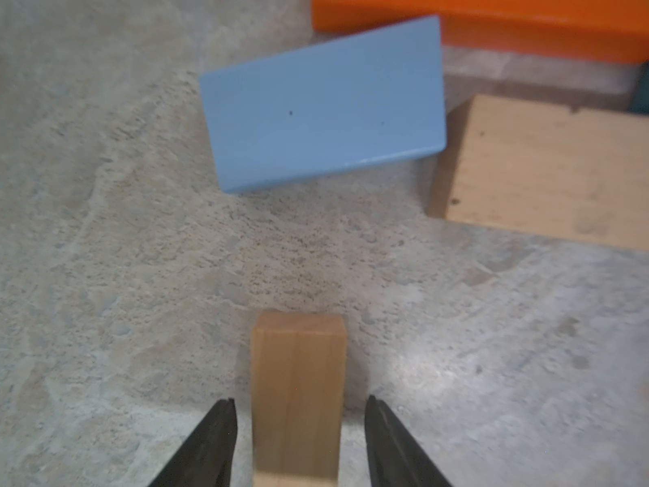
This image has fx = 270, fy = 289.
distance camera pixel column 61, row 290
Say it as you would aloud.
nine centimetres
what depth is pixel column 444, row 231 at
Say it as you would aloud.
nine centimetres
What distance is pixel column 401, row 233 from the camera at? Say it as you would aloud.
nine centimetres
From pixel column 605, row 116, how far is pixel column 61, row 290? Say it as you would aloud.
sixteen centimetres
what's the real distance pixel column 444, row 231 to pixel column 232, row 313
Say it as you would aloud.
seven centimetres
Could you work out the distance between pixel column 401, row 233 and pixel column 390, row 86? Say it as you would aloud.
four centimetres
